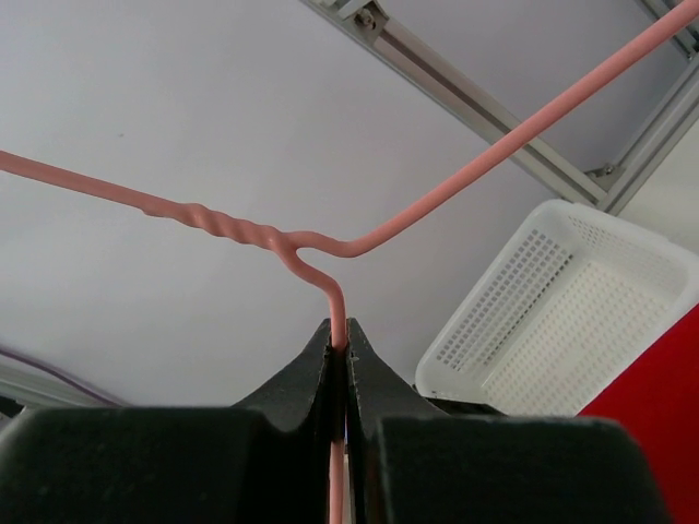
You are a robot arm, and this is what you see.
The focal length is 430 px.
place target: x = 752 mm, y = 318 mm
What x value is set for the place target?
The place target's x is 752 mm.

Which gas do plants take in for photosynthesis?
Plants take in carbon dioxide.

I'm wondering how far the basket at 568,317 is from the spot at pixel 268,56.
about 54.8 cm

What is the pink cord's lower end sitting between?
It's between the two black gripper fingers.

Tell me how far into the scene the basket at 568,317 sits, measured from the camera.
about 60.8 cm

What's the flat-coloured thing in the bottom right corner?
It's a plain bright red surface, but I can't tell what it belongs to.

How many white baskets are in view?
There is one white basket.

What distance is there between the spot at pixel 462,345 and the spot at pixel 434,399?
about 9.4 cm

